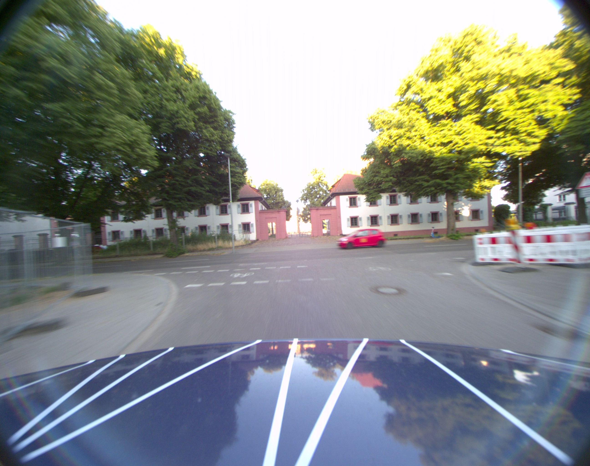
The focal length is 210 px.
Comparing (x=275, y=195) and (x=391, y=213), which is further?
(x=275, y=195)

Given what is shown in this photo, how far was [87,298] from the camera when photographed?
5.63 metres

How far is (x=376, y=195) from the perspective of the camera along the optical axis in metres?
20.1

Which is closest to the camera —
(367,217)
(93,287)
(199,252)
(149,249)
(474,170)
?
(93,287)

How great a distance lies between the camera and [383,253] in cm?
1272

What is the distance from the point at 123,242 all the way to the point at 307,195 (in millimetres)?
34611

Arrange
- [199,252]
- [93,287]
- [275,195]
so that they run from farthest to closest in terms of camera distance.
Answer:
1. [275,195]
2. [199,252]
3. [93,287]

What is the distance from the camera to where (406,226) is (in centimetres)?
3107

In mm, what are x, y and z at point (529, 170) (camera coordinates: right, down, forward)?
(22954, -6370, 20414)

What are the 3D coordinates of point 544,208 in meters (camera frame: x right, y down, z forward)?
(37.59, -4.13, 31.31)

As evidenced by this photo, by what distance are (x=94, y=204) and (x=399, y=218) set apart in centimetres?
3647

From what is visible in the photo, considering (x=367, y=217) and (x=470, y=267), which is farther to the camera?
(x=367, y=217)

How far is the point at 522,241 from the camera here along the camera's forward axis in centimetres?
672

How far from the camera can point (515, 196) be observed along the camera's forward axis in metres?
21.4

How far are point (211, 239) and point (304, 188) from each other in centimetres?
3006

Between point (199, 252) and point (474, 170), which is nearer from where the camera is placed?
point (474, 170)

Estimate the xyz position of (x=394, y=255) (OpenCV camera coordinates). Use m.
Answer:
(5.71, 1.16, 11.99)

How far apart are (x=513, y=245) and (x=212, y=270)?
11.5 meters

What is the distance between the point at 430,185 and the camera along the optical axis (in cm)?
1846

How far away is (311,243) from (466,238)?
1436cm

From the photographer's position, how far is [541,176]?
19634 millimetres

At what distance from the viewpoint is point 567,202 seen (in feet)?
117

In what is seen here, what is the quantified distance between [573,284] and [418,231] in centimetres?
2844
